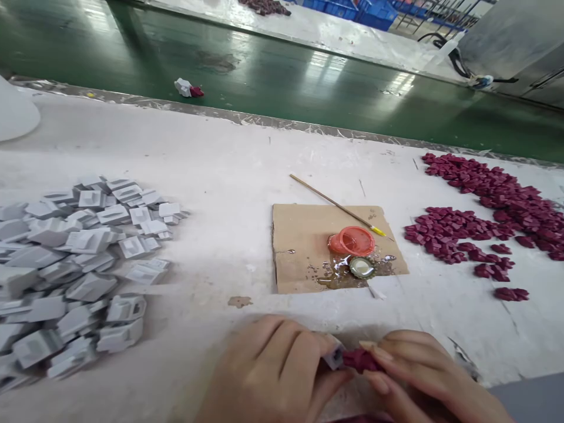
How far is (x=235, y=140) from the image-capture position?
24.9 centimetres

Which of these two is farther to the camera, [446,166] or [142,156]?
[446,166]

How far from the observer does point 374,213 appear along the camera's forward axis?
0.793 feet

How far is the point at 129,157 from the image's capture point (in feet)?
0.649

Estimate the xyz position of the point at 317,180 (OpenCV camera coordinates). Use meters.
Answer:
(0.048, -0.056, 0.253)

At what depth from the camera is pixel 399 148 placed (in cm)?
33.1

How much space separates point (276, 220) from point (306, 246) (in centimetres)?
5.0

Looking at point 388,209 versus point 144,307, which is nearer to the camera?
point 144,307

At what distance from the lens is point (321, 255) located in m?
0.198

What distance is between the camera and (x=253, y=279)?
0.173m

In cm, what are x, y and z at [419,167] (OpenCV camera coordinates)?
(23.6, -9.9, 32.2)

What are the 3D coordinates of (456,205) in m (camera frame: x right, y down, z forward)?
(0.275, -0.012, 0.298)

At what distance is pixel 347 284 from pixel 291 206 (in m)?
0.123

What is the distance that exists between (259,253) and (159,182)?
0.148 m

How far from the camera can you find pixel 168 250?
0.167 meters

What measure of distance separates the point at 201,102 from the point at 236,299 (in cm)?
35.6

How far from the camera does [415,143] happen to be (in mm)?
353

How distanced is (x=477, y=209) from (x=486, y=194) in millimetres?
42

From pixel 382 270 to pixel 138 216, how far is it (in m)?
0.253

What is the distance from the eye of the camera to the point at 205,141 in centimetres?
23.5

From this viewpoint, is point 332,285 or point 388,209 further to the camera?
point 388,209

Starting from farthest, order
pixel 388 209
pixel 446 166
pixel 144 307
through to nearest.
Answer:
pixel 446 166 → pixel 388 209 → pixel 144 307

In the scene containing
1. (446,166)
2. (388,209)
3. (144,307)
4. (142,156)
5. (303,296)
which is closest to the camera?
(144,307)
